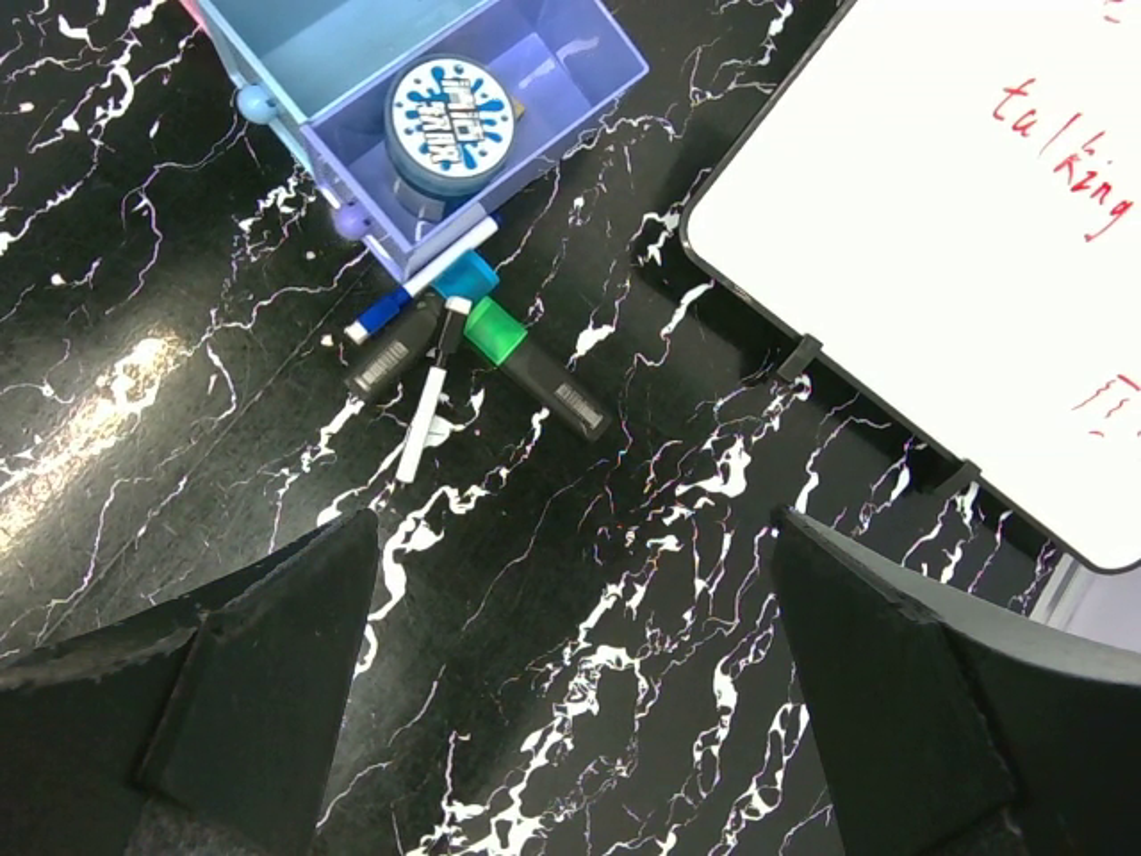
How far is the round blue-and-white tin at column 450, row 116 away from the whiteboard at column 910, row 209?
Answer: around 258 millimetres
